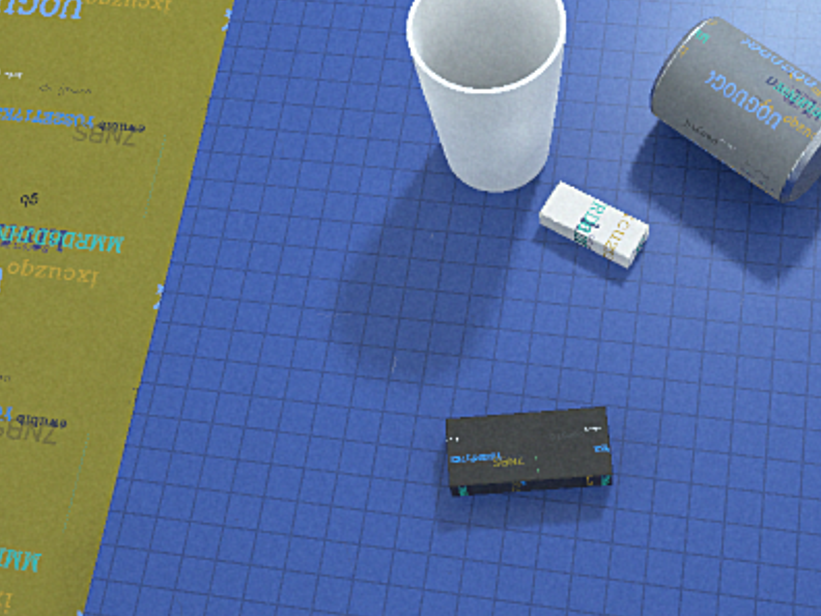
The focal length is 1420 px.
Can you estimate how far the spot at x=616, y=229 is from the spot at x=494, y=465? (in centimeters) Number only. 17.6
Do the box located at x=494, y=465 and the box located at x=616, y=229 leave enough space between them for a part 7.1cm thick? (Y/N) Y
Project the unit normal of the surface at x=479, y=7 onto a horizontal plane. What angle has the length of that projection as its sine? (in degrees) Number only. 86
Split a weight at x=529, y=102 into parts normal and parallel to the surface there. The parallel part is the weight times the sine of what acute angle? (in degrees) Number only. 86
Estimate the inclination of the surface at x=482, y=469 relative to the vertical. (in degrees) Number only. 90
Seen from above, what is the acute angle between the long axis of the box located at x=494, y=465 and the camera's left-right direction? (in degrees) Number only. 3
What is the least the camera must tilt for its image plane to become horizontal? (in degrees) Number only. 24
